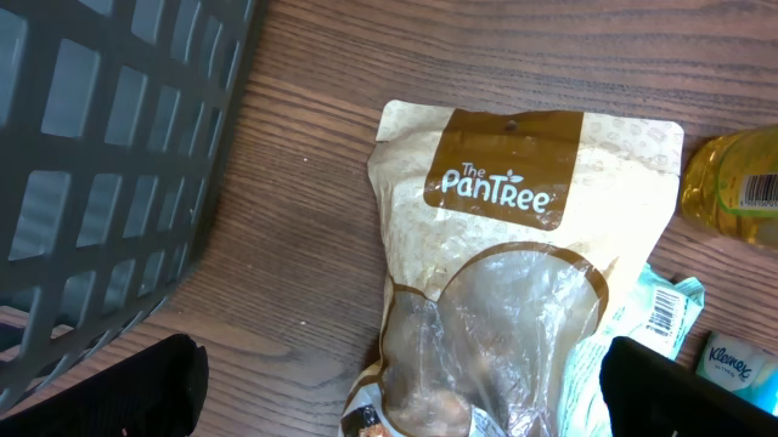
Distance the end effector must still advance to come level with the pouch seen at (522, 243)?
[1] 19.0 cm
[2] 10.2 cm
2
If I wanted my jaws lined up with the pouch seen at (522, 243), how far would I slide sideways?
[1] 6.6 cm to the right
[2] 6.6 cm to the left
1
